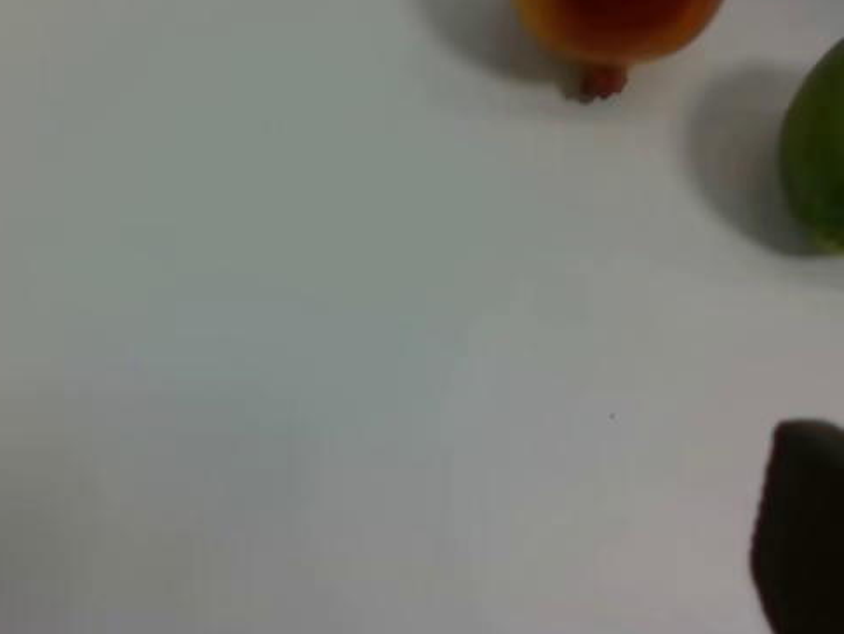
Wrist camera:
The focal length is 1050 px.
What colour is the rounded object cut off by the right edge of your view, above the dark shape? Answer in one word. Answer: Green
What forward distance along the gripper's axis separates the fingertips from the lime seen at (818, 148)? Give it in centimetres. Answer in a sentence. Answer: The lime seen at (818, 148) is 23.6 cm ahead.
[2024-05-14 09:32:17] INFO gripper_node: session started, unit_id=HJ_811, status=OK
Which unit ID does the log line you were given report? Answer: The log line reports the unit ID HJ_811.
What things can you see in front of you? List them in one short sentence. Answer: I can see part of a reddish-orange pomegranate-like fruit, part of a green rounded object, and a dark shape at the lower right, over a pale surface.
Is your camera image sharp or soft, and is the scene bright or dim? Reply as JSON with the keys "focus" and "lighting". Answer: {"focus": "soft", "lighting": "dim"}
